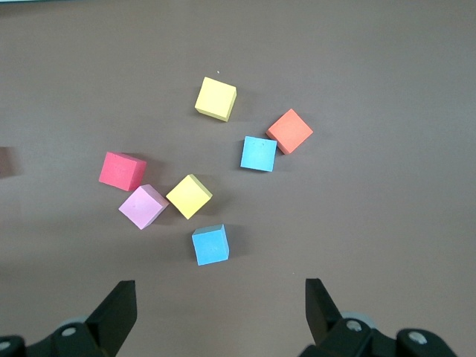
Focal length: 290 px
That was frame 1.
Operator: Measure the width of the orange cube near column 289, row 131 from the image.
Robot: approximately 6.4 centimetres
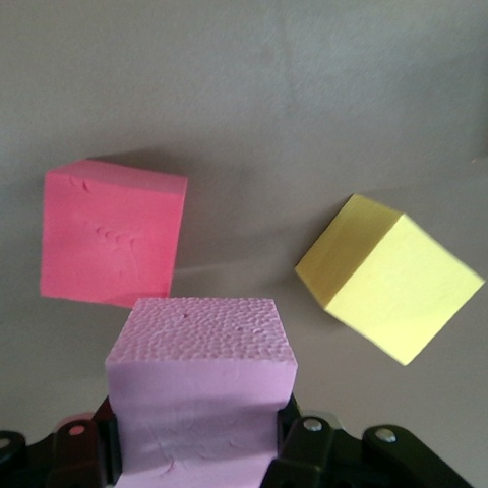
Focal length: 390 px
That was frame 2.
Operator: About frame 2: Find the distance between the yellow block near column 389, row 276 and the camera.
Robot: approximately 19.8 centimetres
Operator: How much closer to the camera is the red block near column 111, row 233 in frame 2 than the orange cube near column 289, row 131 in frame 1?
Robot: 35.9 centimetres
